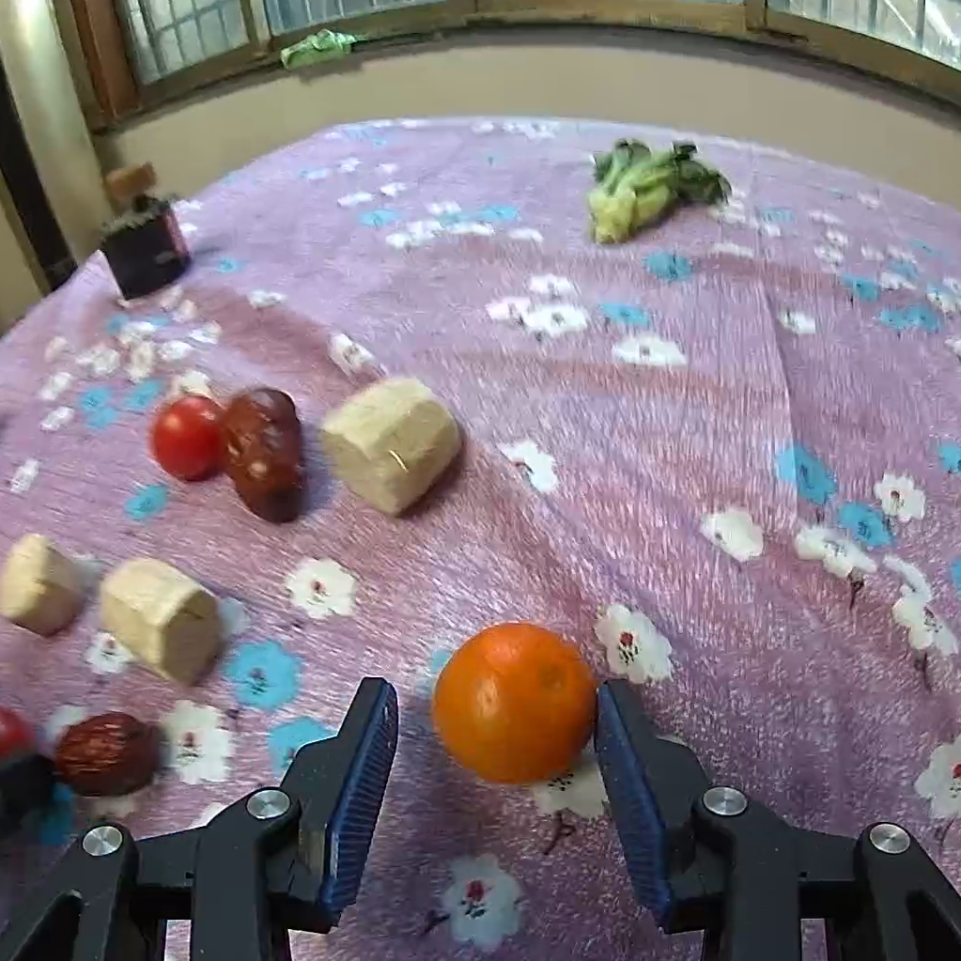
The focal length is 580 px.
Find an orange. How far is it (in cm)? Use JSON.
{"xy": [515, 696], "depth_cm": 10.7}
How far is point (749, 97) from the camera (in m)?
0.779
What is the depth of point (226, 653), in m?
0.149
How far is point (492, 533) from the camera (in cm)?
16.3
